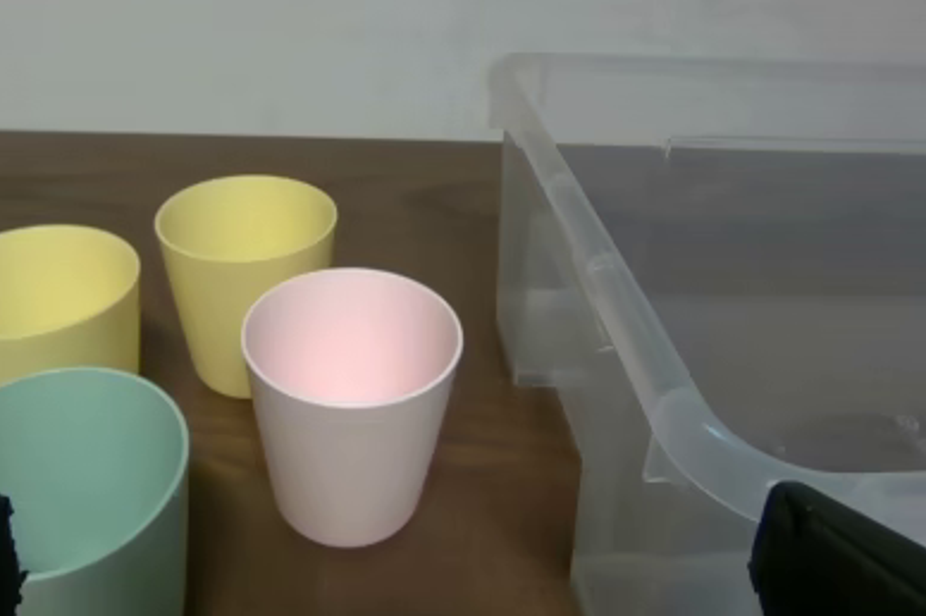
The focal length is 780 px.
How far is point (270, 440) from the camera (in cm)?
26.1
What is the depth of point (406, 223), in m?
0.497
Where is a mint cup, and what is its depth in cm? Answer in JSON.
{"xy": [70, 442], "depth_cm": 25.3}
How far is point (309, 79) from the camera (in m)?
0.576
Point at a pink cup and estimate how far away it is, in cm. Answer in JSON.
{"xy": [352, 333], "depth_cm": 30.5}
